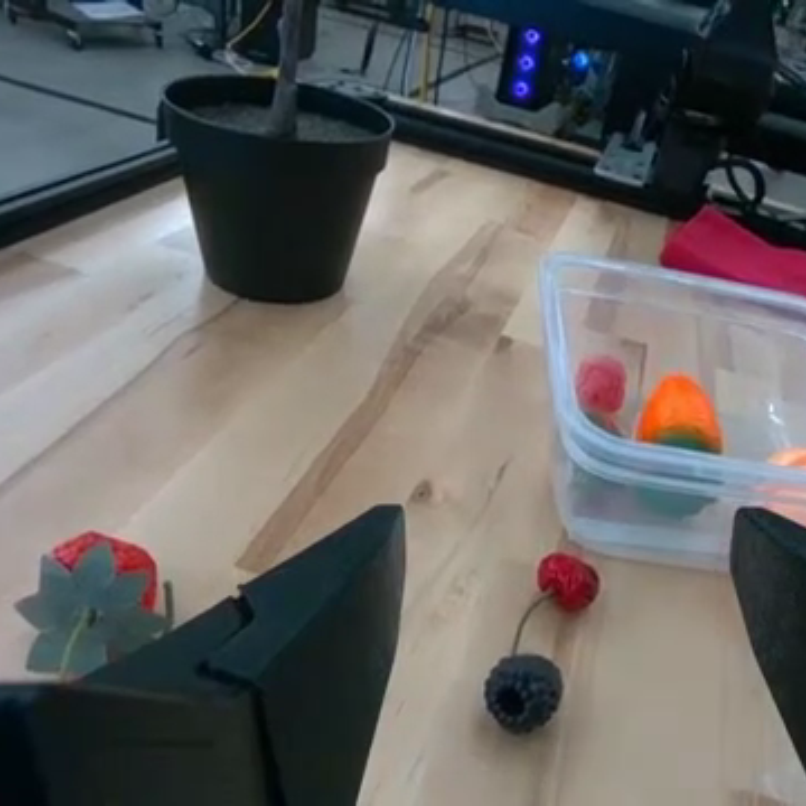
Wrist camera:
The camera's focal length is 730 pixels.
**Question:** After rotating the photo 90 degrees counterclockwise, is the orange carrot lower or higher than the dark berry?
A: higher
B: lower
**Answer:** A

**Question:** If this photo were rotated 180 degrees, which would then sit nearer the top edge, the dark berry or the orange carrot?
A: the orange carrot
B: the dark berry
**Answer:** B

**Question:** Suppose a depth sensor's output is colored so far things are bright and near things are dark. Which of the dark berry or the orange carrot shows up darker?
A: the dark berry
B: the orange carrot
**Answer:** A

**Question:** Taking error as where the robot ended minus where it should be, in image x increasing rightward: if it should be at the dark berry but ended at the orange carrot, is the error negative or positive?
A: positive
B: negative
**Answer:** A

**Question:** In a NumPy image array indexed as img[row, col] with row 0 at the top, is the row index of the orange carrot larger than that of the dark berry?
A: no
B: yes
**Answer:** A

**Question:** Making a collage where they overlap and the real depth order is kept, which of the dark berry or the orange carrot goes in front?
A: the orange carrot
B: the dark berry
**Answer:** B

